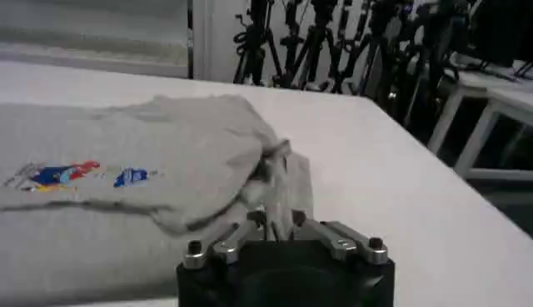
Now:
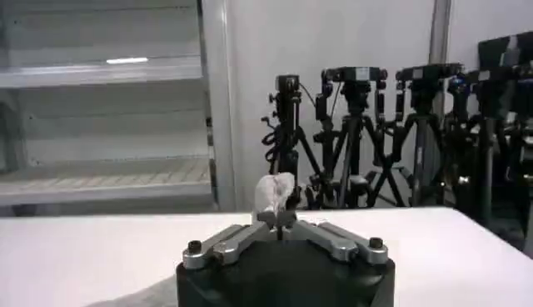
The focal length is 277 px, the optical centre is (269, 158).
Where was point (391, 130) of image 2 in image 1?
[349, 47]
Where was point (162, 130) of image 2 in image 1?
[136, 12]
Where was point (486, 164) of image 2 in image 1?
[414, 87]
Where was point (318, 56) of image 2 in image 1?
out of view
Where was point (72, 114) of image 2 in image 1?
out of view
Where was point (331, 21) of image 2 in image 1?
out of view
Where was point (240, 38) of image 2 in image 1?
out of view
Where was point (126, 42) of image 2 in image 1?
out of view
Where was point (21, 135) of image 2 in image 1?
out of view
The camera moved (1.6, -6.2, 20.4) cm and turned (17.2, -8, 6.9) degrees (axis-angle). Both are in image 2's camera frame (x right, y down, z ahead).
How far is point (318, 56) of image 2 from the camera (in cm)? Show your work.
Match in image 1: out of view, so can't triangulate
Depth by eye: about 138.6 cm
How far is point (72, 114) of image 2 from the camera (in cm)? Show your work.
Match in image 1: out of view, so can't triangulate
Depth by eye: about 120.4 cm
